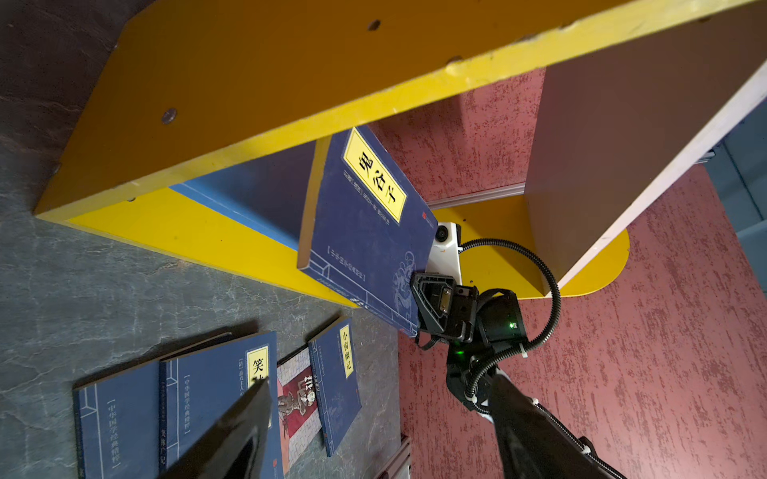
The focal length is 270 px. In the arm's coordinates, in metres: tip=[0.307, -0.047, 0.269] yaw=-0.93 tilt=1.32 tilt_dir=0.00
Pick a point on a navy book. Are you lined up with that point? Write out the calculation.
Navy book: pixel (368, 223)
Going straight down, the gripper lands at: (26, 384)
Error right in the image ≈ 0.073 m
Error up in the image ≈ 0.105 m
Image right, in the arm's axes = (cos(yaw), sin(yaw)) = (cos(-0.93), sin(-0.93)) = (0.598, -0.802)
Image up, in the arm's axes = (-sin(yaw), cos(yaw)) = (0.802, 0.598)
Move = error right × image right + error up × image up = 0.073 × (0.598, -0.802) + 0.105 × (0.802, 0.598) = (0.128, 0.004) m
New position = tip + move = (0.307, -0.047) + (0.128, 0.004) = (0.435, -0.043) m
Length of the move = √(0.128² + 0.004²) = 0.128 m
Lined up (within 0.02 m)? 0.128 ≥ 0.02, so no
